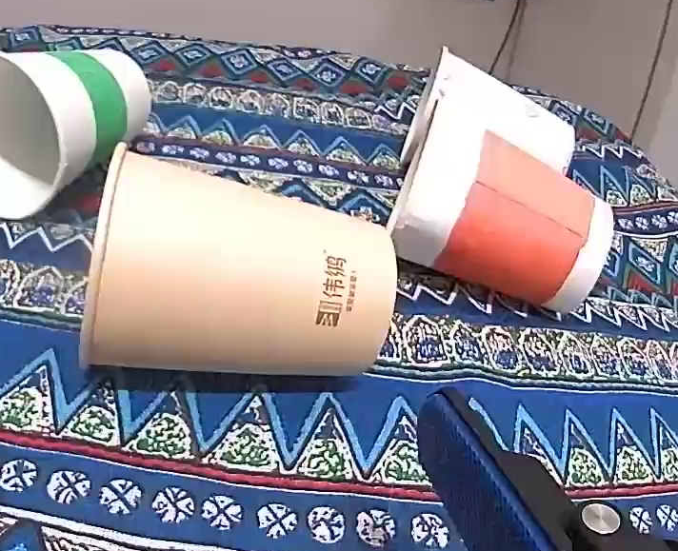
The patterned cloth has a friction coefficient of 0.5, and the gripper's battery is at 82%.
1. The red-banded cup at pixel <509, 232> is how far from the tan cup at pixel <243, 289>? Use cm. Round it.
12 cm
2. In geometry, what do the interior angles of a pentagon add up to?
The interior angles of a pentagon add up to 540 degrees.
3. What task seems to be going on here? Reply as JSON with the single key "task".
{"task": "picking up or gathering cups"}
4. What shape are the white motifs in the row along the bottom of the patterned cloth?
Round, like small discs
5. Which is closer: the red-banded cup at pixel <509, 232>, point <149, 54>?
the red-banded cup at pixel <509, 232>
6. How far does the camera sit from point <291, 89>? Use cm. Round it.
42 cm
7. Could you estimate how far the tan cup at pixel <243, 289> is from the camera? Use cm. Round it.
16 cm
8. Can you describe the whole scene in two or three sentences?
Four cups lie on their sides on a blue cloth covered in colourful patterned stripes. One is plain tan with a printed logo, while the others are white, one with a green band and one with an orange-red band. Part of a dark blue and black gripper reaches in from the lower right, and a plain pale wall is behind.
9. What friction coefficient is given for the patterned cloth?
The cloth's friction coefficient is given as 0.5.
